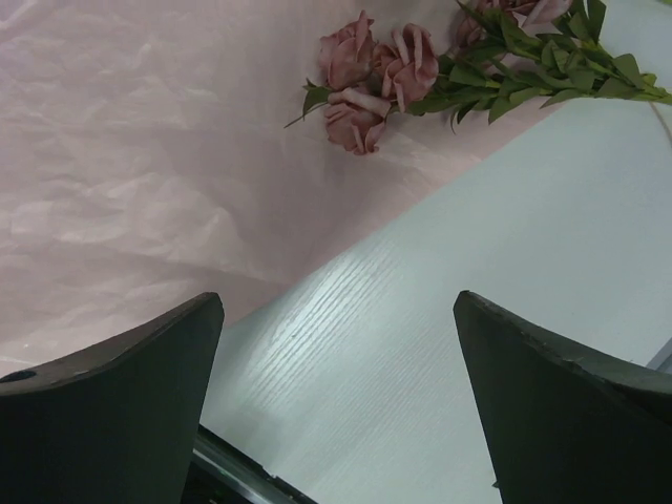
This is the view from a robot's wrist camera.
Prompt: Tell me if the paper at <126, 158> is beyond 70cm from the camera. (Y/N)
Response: N

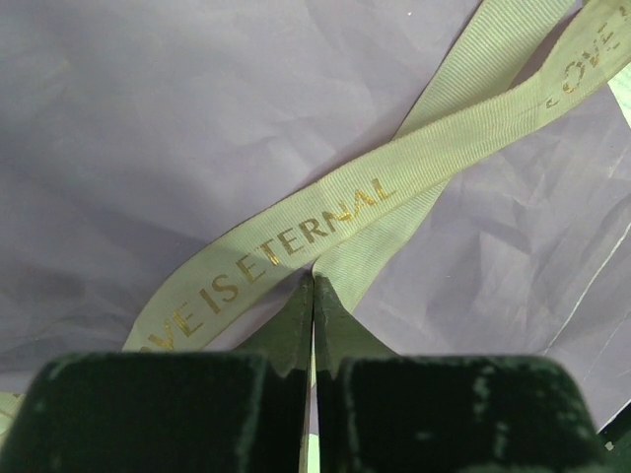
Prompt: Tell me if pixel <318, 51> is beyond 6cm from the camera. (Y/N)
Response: Y

